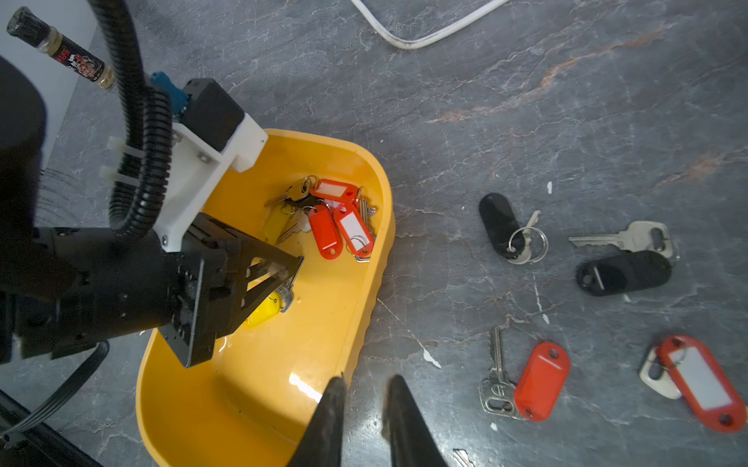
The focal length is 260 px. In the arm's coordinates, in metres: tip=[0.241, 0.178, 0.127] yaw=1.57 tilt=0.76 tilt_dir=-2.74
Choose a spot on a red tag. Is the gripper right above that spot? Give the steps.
Red tag: pixel (325, 232)
Going straight down, the gripper lands at: (422, 335)
Offset right in the image ≈ -0.081 m
Offset up in the image ≈ 0.081 m
Image right, in the arm's axes = (cos(yaw), sin(yaw)) = (cos(1.57), sin(1.57)) = (0.001, 1.000)
Image up, in the arm's axes = (-sin(yaw), cos(yaw)) = (-1.000, 0.001)
Move = offset right × image right + offset up × image up = -0.081 × (0.001, 1.000) + 0.081 × (-1.000, 0.001) = (-0.081, -0.081) m
New position = tip + move = (0.241, 0.178) + (-0.081, -0.081) = (0.160, 0.097) m
Distance to move = √((-0.081)² + (-0.081)²) = 0.115 m
Lined up (within 0.02 m)? 0.115 ≥ 0.02, so no
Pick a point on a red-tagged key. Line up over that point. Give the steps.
Red-tagged key: pixel (546, 370)
Going straight down, the gripper lands at: (422, 335)
Offset right in the image ≈ 0.082 m
Offset up in the image ≈ -0.016 m
Image right, in the arm's axes = (cos(yaw), sin(yaw)) = (cos(1.57), sin(1.57)) = (0.001, 1.000)
Image up, in the arm's axes = (-sin(yaw), cos(yaw)) = (-1.000, 0.001)
Move = offset right × image right + offset up × image up = 0.082 × (0.001, 1.000) + (-0.016) × (-1.000, 0.001) = (0.016, 0.082) m
New position = tip + move = (0.241, 0.178) + (0.016, 0.082) = (0.257, 0.260) m
Distance to move = √(0.016² + 0.082²) = 0.084 m
Lined up before the move (within 0.02 m)? 0.084 ≥ 0.02, so no
